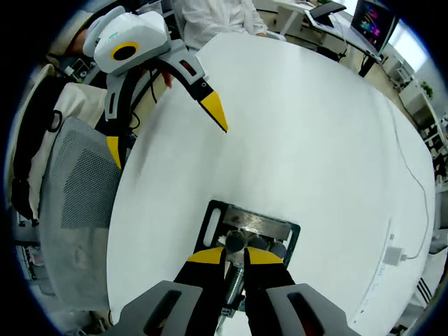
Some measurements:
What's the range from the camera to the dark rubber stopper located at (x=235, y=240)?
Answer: 12.4 centimeters
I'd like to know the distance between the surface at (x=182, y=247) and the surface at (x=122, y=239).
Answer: 12.8 centimeters
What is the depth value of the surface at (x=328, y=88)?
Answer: 24.6 centimeters
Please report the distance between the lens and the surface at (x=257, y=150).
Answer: 22.1 centimeters
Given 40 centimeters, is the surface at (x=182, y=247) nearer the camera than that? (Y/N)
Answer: Y
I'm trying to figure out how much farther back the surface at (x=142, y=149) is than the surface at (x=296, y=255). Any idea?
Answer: 4.8 centimeters
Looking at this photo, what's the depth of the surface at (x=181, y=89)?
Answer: 25.8 centimeters
